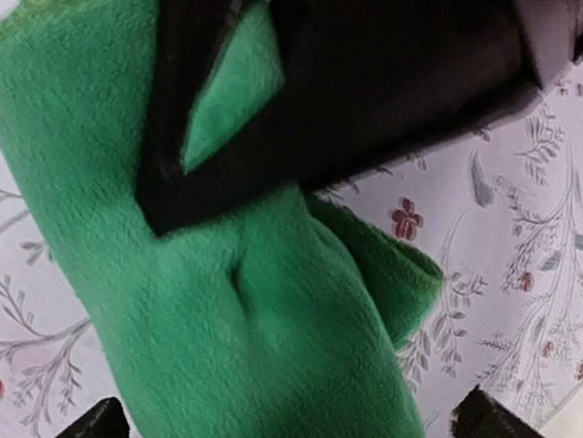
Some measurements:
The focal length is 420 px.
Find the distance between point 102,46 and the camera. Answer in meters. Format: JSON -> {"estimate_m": 0.069}
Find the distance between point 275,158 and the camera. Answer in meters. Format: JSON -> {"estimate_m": 0.064}
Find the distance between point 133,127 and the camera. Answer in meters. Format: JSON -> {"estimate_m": 0.078}
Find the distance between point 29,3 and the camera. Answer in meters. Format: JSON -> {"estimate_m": 0.062}
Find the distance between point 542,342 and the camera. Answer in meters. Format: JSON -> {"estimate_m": 0.210}
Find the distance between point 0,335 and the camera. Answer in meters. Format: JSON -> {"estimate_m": 0.115}
